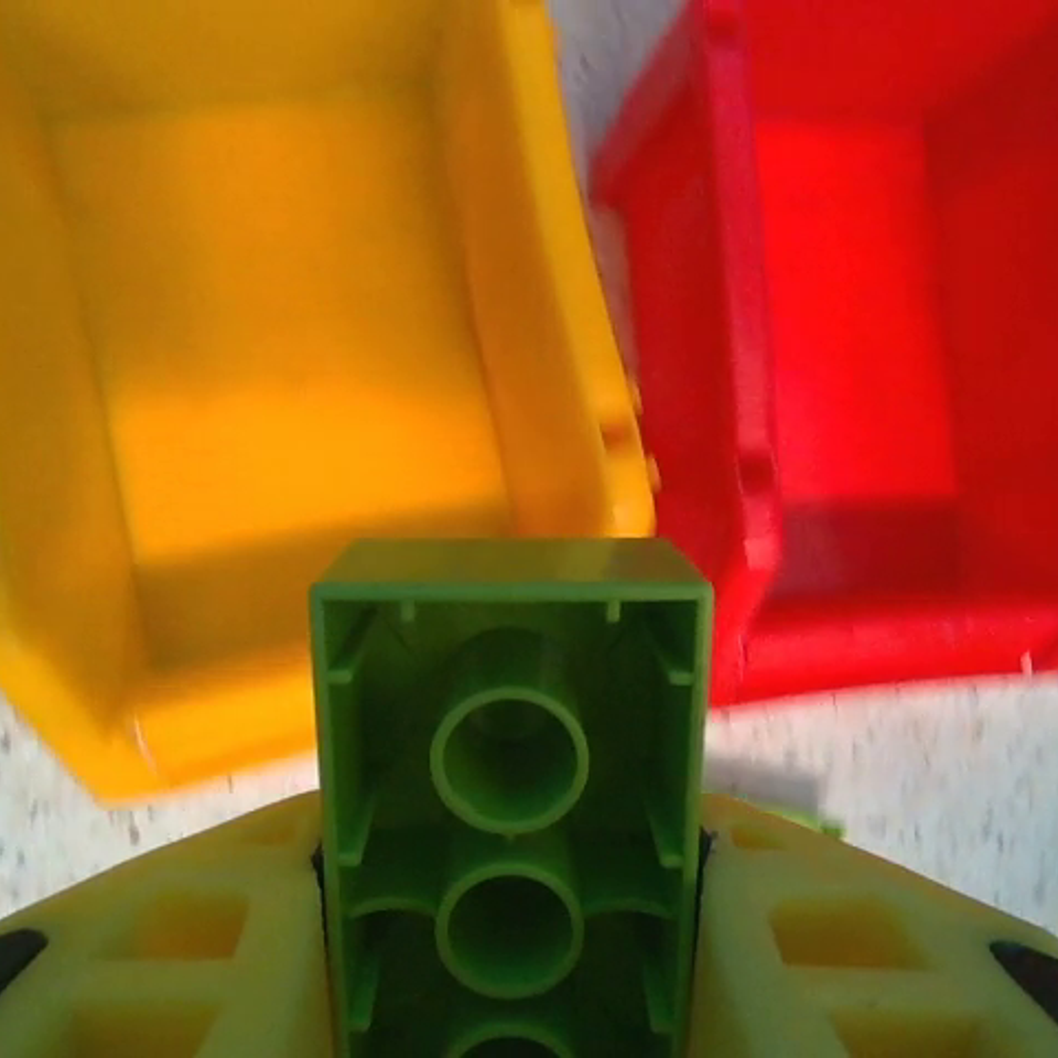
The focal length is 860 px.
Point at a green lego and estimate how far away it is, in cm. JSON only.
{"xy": [512, 688], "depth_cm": 7.1}
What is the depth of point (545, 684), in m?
0.073
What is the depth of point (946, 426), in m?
0.259
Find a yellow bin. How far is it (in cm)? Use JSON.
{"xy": [258, 298], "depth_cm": 22.4}
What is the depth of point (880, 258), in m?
0.259
